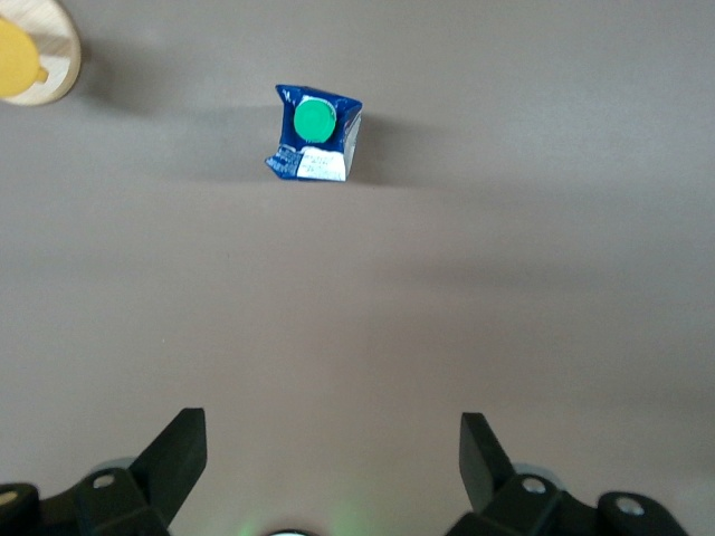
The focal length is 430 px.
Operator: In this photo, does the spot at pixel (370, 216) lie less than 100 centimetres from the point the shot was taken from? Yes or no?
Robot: Yes.
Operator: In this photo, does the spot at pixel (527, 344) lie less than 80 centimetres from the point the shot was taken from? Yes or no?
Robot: Yes.
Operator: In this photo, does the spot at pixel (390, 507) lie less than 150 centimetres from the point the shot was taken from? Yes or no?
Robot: Yes.
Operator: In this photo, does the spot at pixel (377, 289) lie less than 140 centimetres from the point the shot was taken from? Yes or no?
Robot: Yes.
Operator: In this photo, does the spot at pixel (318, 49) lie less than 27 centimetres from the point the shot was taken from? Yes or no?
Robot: No.
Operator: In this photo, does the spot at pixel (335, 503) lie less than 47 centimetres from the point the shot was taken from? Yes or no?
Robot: No.
